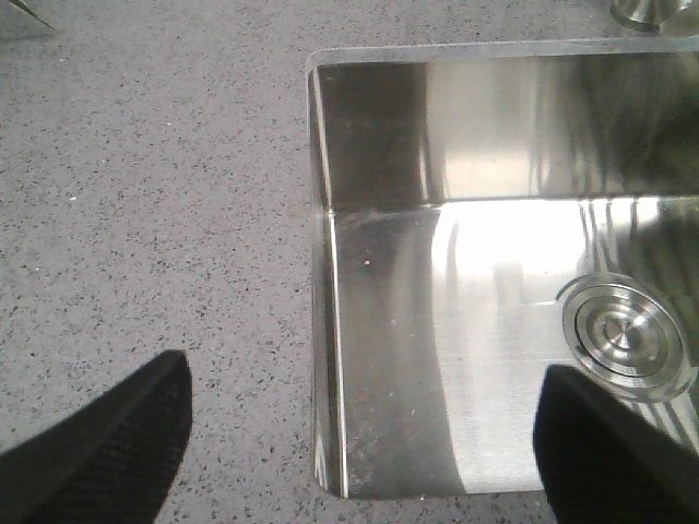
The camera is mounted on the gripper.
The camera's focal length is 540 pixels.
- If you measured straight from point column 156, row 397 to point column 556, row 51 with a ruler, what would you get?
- 45.7 centimeters
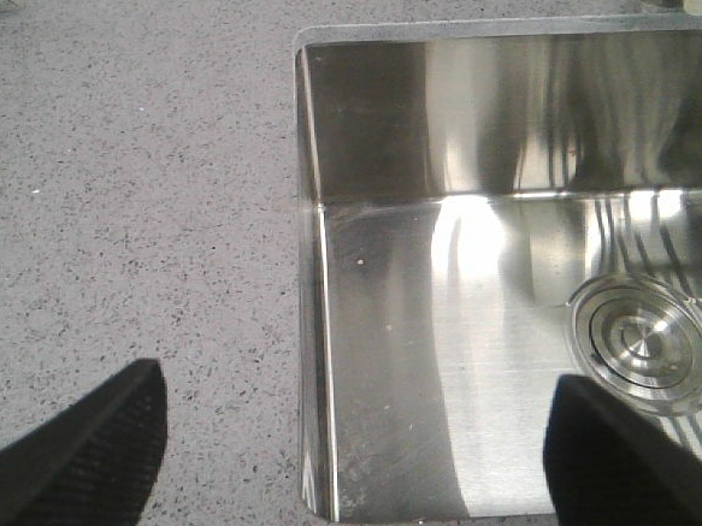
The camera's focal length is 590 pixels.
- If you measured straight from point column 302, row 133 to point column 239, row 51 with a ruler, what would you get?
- 8.9 centimeters
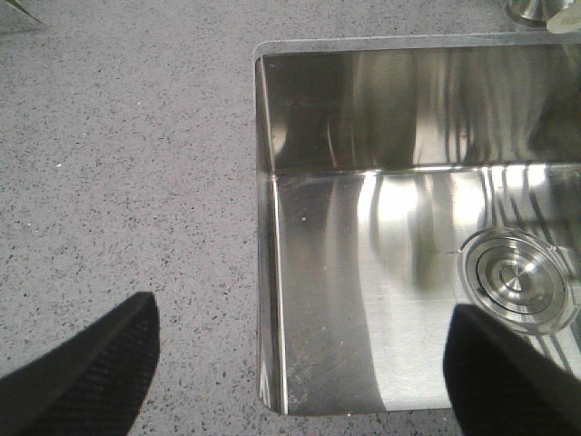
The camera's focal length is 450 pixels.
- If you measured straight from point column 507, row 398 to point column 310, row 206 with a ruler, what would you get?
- 47.6 centimeters
